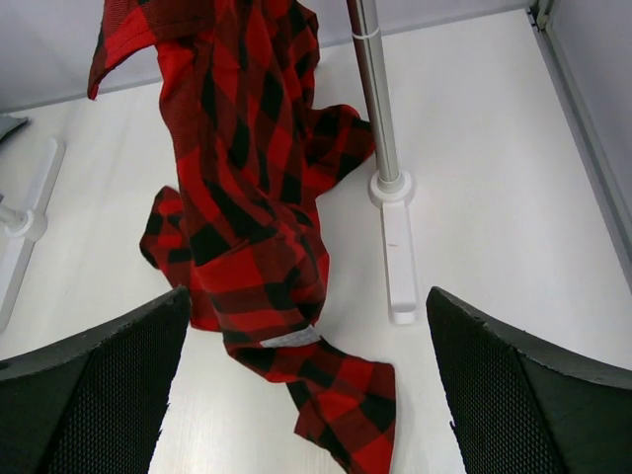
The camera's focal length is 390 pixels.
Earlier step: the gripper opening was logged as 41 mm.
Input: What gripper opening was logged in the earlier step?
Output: 41 mm
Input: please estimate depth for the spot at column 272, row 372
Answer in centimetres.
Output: 39 cm.
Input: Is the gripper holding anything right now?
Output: No, the gripper's fingers are apart with nothing between their tips.
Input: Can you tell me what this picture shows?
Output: A red and black checked cloth item hangs down onto a white surface beside a metal pole with a white base, with two dark gripper fingers in the foreground.
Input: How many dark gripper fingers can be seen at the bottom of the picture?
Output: Two dark gripper fingers can be seen.
